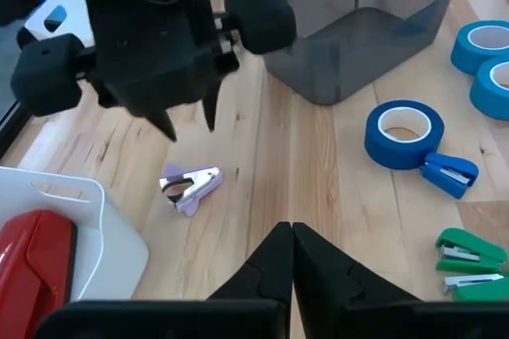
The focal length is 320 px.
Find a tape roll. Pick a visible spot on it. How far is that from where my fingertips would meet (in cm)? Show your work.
Where the fingertips would meet: pixel (293, 236), depth ≈ 11.0 cm
Tape roll: pixel (400, 153), depth ≈ 25.9 cm
Forward = object depth − fingertip depth = 25.9 − 11.0 = 14.9 cm
Right of the fingertips ≈ 10.1 cm
Down from the fingertips ≈ -4.1 cm
Straight-line distance = √(forward² + right² + down²) = √(14.9² + 10.1² + (-4.1)²) = 18.5 cm
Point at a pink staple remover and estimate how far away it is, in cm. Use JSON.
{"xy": [188, 185], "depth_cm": 29.0}
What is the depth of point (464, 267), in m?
0.21
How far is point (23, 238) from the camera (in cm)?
24.1
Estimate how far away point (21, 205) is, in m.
0.27
